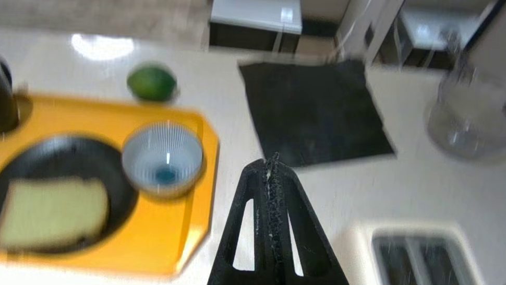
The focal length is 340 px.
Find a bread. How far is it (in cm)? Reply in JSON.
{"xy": [56, 208], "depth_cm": 45.3}
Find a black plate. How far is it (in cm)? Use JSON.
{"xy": [67, 155], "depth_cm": 51.4}
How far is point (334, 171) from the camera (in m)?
0.570
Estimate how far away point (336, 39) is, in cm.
214.0
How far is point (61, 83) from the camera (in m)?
0.605
